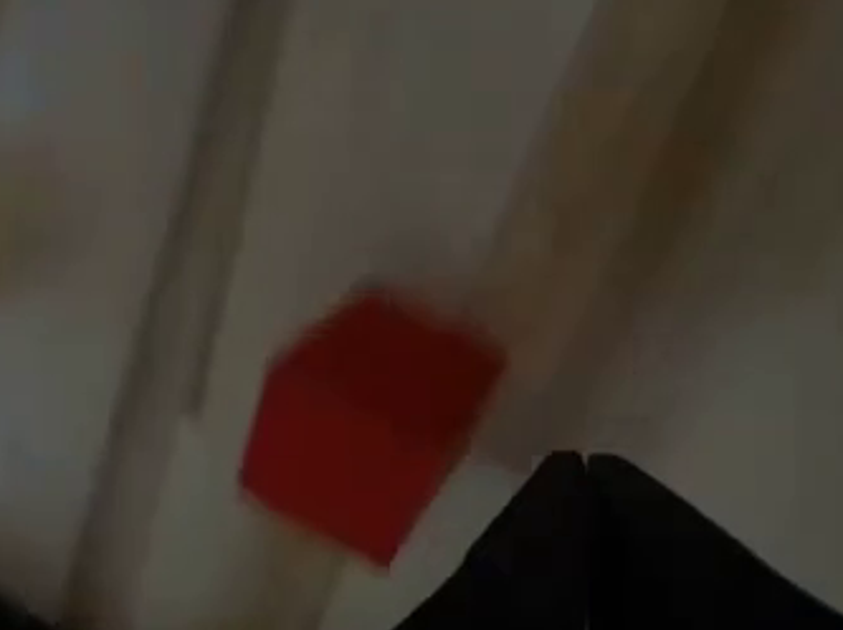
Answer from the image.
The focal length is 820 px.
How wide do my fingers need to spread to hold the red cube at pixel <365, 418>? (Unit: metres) 0.032 m
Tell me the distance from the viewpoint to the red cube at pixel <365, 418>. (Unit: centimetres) 12.4 cm
